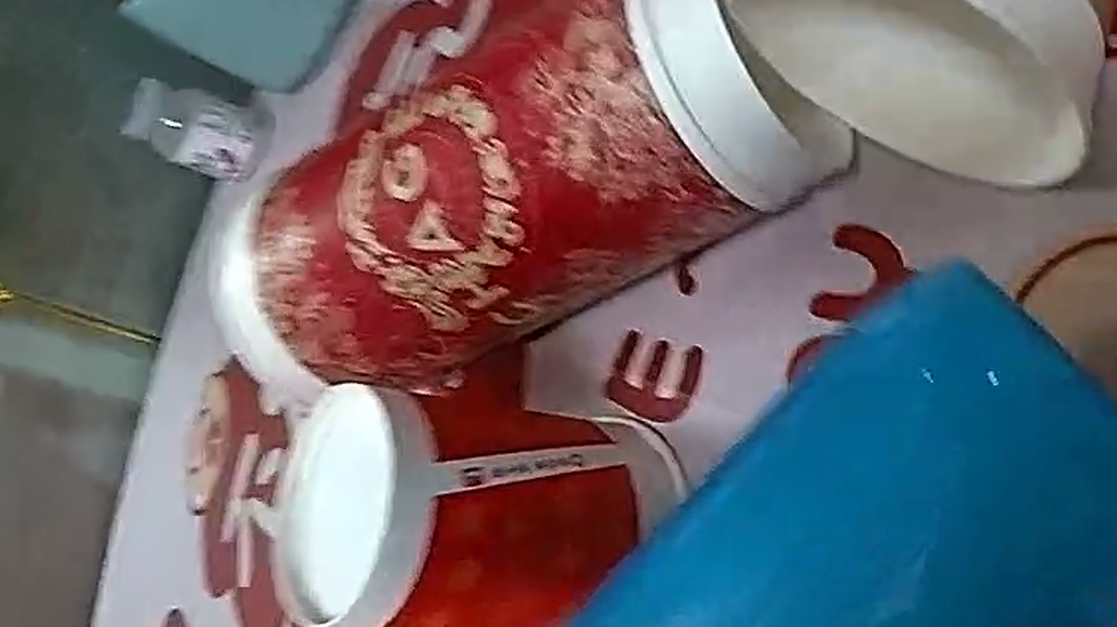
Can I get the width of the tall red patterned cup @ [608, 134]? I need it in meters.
0.066 metres or so.
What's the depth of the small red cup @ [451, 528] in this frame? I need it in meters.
Roughly 0.174 metres.
